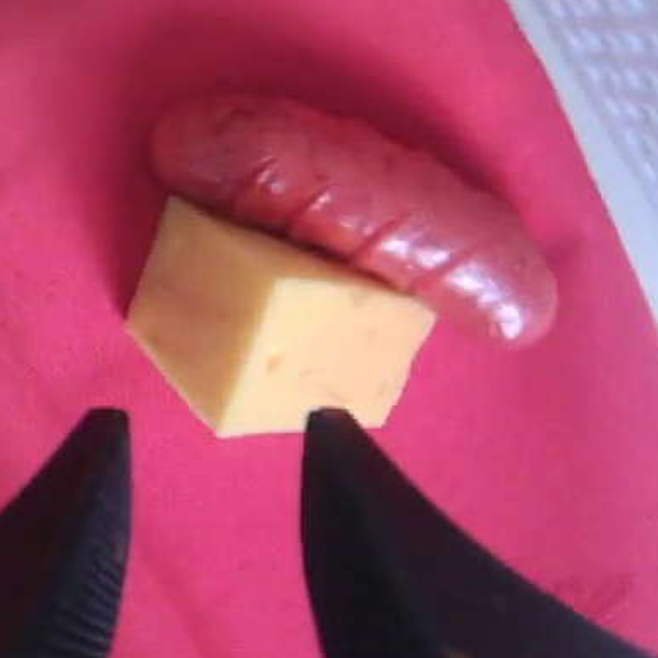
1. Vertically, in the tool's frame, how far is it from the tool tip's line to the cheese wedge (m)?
0.003 up
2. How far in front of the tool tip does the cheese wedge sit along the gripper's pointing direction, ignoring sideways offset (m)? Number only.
0.039
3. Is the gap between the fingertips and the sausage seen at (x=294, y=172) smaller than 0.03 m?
Nope
